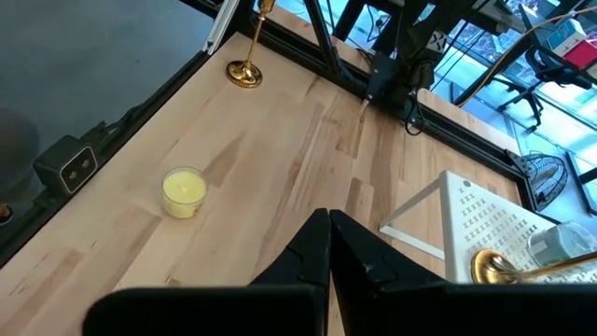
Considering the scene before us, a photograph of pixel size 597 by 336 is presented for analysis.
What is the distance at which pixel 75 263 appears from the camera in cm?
30.2

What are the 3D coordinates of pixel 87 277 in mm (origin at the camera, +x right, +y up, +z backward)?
(-217, -109, -299)

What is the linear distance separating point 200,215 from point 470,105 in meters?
3.05

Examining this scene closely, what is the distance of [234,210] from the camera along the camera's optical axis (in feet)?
1.32

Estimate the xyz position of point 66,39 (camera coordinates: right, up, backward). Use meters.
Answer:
(-1.186, 0.643, -1.492)

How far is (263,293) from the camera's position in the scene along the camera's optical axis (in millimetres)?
34

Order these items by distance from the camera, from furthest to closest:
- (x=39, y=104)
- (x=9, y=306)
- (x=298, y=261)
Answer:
(x=39, y=104)
(x=9, y=306)
(x=298, y=261)

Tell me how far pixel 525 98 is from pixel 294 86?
3.53 meters

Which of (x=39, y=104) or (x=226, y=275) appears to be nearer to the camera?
(x=226, y=275)

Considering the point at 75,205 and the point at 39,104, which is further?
the point at 39,104

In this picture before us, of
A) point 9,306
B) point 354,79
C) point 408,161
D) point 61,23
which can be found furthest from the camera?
point 61,23

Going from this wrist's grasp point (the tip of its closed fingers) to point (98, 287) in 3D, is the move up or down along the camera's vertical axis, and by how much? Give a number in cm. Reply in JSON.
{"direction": "down", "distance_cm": 10.0}

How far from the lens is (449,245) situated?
0.30 meters

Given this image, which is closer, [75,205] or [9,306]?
[9,306]

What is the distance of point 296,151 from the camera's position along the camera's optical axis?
19.77 inches

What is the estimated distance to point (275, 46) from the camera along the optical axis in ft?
2.08

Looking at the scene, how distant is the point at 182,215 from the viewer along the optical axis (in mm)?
360

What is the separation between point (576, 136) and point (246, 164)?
14.035 feet

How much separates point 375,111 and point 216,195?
0.40 metres

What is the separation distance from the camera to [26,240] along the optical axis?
29.7 centimetres

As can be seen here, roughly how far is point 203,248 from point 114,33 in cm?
178.0

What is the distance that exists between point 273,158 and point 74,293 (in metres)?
0.29

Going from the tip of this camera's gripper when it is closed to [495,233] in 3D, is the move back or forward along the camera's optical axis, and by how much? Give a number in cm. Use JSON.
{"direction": "forward", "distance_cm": 22.5}

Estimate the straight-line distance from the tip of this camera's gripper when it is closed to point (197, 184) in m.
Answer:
0.29

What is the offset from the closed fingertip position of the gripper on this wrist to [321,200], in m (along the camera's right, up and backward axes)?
(0.016, -0.030, -0.356)

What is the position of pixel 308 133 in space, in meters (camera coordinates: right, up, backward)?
(0.007, 0.061, -0.537)

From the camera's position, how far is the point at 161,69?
5.282 ft
